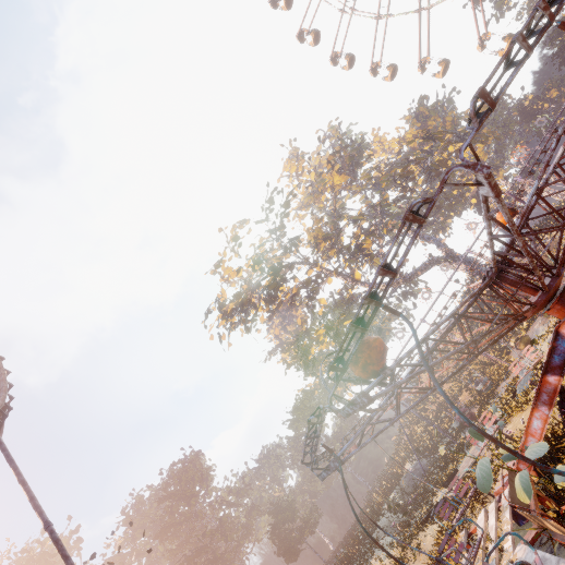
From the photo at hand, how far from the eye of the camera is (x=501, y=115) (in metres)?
59.7

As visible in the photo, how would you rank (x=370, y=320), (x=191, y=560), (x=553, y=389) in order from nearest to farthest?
(x=370, y=320)
(x=553, y=389)
(x=191, y=560)

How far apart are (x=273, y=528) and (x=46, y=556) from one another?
122 ft

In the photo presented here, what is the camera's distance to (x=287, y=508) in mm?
40799

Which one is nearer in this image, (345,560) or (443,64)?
(345,560)

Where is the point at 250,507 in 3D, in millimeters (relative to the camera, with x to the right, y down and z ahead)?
(-5230, 35998, 53007)

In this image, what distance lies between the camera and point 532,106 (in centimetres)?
5919

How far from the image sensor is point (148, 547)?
6073 cm

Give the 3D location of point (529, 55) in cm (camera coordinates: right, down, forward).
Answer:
(186, -172, 295)

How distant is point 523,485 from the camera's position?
17.4 feet

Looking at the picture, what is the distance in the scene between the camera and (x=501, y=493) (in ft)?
27.7

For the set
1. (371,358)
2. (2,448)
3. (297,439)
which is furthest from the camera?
(297,439)

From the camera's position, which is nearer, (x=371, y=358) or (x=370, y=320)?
(x=370, y=320)

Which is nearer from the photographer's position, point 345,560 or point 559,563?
point 559,563

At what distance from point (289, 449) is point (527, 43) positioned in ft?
207

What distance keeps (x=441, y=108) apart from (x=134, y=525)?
3659 inches

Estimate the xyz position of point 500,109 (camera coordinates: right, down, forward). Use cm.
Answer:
(3688, -2928, 6519)

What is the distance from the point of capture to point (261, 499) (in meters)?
51.8

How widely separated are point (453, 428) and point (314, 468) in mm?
26398

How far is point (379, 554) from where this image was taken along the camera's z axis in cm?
1671

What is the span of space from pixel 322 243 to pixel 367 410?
35826 millimetres

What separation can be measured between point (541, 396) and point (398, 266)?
6.21 m

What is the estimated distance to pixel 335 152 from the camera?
50.5 m
